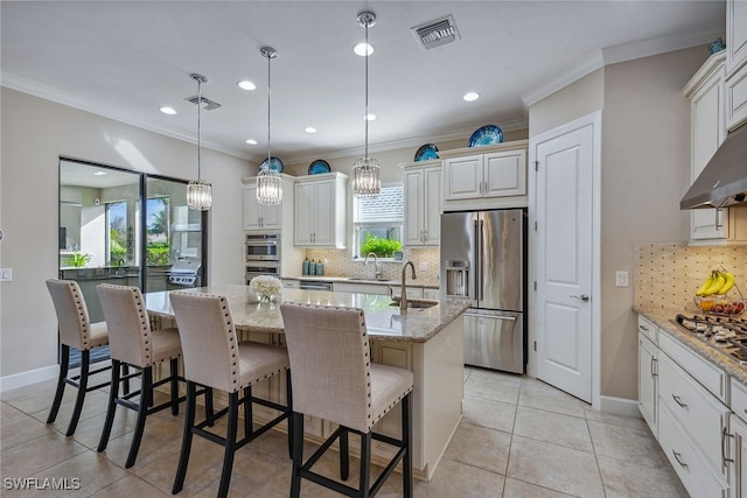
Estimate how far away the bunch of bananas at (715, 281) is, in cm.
237.0
